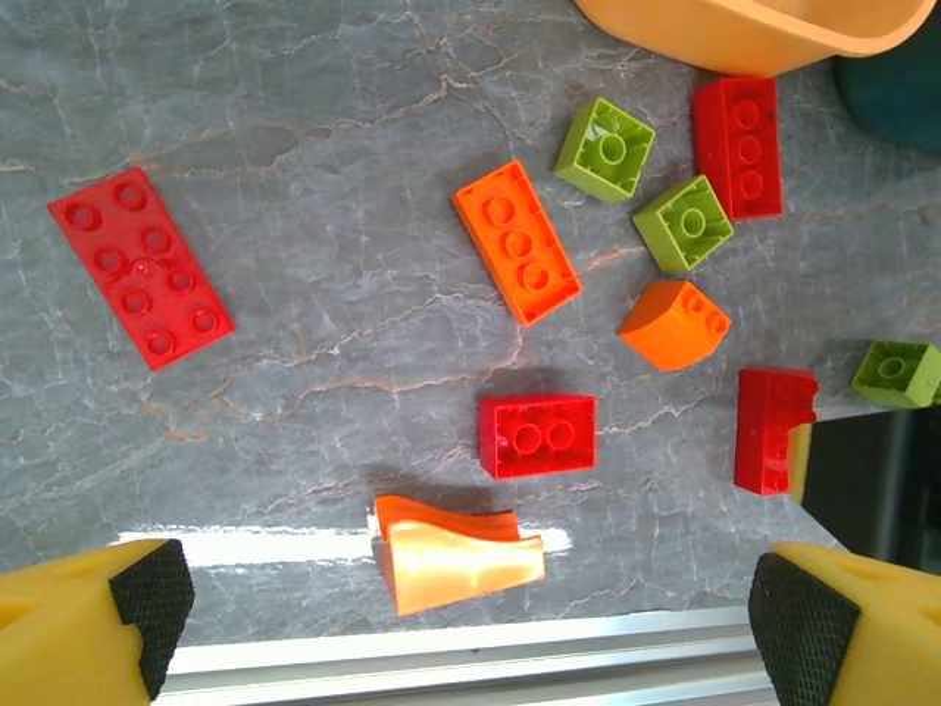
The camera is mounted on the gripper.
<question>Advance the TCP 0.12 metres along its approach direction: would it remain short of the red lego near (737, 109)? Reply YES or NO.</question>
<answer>YES</answer>
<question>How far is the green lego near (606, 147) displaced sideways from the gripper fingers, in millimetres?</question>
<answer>Centering the tool tip on the green lego near (606, 147) calls for a sideways translation of 59 millimetres right.</answer>
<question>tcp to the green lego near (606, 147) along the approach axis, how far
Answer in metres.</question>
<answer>Counting only the direction the gripper points, the green lego near (606, 147) is ahead of the jaw tips by 0.200 metres.</answer>
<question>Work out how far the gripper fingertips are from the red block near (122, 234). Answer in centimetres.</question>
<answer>From the fingertips, the distance to the red block near (122, 234) comes to 17.2 centimetres.</answer>
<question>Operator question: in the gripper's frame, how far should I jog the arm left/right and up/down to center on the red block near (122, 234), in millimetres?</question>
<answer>To line the gripper up with the red block near (122, 234) in its own frame, it should move 119 millimetres left and 24 millimetres up.</answer>
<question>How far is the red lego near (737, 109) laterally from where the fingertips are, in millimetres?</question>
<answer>Lining my fingers up with the red lego near (737, 109) takes a sideways move of 122 millimetres right.</answer>
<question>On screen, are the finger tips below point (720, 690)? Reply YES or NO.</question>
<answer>NO.</answer>
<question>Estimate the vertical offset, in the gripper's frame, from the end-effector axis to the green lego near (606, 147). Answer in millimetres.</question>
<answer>For the arm to point straight at the green lego near (606, 147), its up/down shift in the end effector's frame is 43 millimetres up.</answer>
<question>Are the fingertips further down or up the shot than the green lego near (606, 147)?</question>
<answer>In the shot, the fingertips appear further down.</answer>
